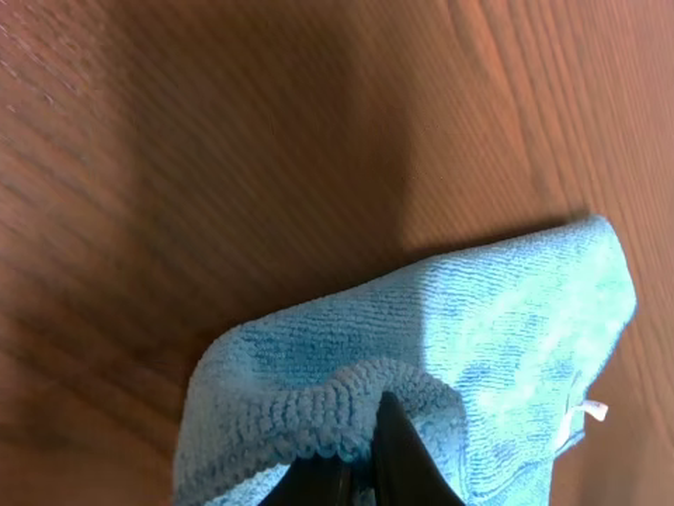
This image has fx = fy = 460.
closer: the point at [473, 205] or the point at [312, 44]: point at [312, 44]
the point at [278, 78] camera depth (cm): 13.6
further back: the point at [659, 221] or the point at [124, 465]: point at [659, 221]
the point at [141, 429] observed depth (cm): 12.8
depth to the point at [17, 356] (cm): 10.9
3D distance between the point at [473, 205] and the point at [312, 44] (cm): 10.0
